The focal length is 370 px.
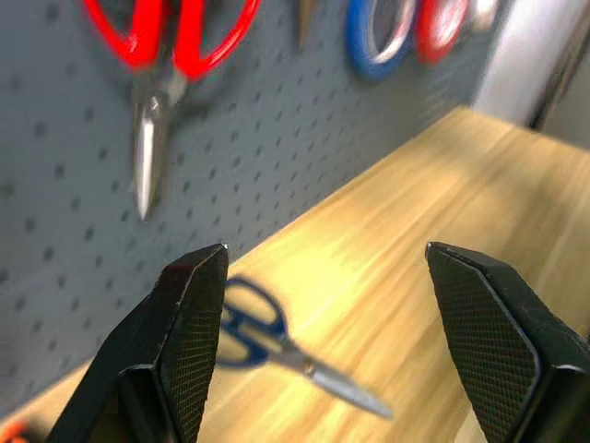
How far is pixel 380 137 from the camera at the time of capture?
1.611 feet

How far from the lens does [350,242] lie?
0.377 meters

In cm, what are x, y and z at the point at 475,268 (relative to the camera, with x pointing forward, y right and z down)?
(8.1, 4.1, 1.0)

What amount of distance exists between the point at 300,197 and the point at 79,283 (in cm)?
23.9

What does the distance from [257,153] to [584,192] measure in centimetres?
42.9

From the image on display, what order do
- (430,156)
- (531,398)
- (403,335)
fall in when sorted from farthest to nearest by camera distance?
(430,156)
(403,335)
(531,398)

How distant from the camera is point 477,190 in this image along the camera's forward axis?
0.453m

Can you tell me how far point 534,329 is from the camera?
0.209ft

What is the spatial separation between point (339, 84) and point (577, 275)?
0.301m

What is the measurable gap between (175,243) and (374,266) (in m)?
0.187

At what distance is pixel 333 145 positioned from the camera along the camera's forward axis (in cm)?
41.5

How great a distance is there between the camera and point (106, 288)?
27.2 cm

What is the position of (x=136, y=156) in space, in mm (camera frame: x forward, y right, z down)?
(231, -101, -44)

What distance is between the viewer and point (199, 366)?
0.249 ft

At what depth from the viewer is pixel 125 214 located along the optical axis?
0.824 ft

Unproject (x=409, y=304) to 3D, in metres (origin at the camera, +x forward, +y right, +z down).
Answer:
(0.323, 0.103, 0.071)

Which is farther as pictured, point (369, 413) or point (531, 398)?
point (369, 413)

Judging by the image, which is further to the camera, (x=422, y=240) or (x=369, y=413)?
(x=422, y=240)

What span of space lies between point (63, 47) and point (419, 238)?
0.340 m

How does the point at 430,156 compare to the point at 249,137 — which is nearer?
the point at 249,137

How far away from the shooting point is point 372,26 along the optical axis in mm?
342

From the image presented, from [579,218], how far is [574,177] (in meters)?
0.100

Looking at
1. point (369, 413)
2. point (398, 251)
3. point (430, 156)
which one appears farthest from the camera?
point (430, 156)
